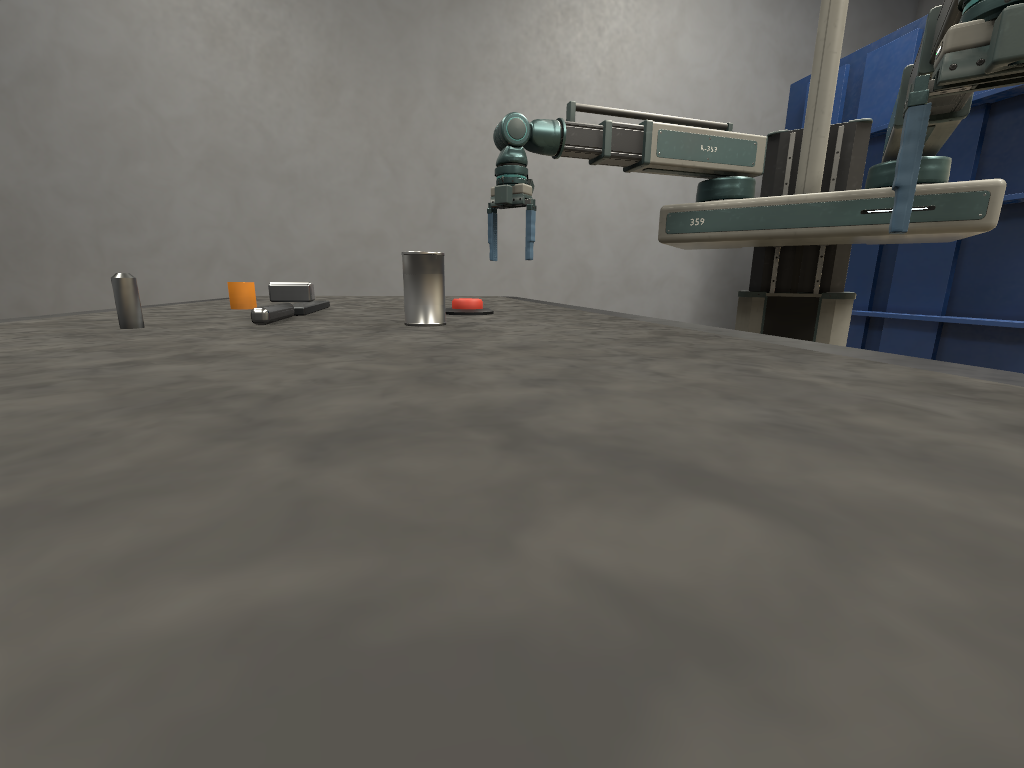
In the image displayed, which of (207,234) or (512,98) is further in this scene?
(512,98)

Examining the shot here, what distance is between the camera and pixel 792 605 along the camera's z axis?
0.080m

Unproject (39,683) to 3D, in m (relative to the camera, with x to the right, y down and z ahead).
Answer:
(-0.067, 0.042, 0.064)

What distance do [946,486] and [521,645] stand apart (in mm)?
135

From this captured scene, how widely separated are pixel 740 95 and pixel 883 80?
7.117 feet

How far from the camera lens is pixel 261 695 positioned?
62 mm

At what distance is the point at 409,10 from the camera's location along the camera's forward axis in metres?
4.276

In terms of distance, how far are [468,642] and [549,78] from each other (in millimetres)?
5623

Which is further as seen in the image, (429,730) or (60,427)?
(60,427)

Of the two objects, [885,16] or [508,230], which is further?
[885,16]

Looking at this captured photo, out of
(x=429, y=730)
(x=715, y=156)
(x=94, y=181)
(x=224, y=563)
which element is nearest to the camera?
(x=429, y=730)

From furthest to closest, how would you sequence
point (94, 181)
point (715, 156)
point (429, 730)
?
point (94, 181) > point (715, 156) > point (429, 730)

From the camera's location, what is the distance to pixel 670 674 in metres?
0.066

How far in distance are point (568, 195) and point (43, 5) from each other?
476.2 cm

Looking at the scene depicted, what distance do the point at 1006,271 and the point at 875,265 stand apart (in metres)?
0.772

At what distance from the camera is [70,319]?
2.021ft

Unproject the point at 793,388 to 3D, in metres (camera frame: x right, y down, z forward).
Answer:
(0.154, 0.002, 0.247)

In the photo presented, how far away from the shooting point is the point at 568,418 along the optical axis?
0.621ft

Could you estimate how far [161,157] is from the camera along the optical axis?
410.5 centimetres

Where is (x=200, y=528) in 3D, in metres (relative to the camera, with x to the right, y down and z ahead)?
(-0.071, 0.033, 0.103)

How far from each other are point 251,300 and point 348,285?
4.104m

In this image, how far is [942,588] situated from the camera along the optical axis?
0.280ft

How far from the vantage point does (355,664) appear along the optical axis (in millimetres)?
67
